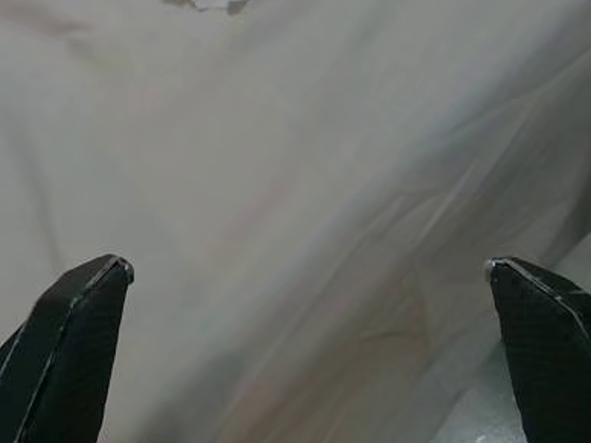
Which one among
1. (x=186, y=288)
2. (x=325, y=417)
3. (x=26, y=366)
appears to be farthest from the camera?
(x=325, y=417)

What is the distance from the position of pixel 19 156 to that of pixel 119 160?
0.053 m

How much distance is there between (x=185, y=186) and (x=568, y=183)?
245 mm

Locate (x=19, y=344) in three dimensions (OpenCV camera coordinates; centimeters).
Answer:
(-3.6, 1.6, 8.0)

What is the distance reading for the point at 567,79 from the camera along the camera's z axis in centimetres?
30.8

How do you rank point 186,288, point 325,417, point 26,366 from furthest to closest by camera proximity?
point 325,417 > point 186,288 > point 26,366

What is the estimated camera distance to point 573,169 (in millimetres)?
380

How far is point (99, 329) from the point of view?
0.315 ft

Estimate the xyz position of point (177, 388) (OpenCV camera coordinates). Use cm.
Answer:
(-4.4, 6.2, 23.5)

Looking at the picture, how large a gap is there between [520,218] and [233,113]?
0.178m

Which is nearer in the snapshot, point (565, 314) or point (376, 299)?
point (565, 314)

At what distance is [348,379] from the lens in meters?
0.307

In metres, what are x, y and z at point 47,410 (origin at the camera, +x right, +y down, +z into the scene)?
(-0.029, 0.022, 0.074)

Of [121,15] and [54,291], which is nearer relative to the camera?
[54,291]

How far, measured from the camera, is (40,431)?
0.237 feet

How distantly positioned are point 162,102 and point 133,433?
5.79 inches

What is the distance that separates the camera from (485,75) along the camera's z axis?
11.05 inches

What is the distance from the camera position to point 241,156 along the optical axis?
273mm

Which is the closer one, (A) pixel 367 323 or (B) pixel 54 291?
(B) pixel 54 291

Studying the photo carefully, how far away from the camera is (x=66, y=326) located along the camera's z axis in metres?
0.083

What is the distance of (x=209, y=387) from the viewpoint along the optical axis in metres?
0.239

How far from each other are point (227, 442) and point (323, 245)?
86 mm

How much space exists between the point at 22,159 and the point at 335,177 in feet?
0.491
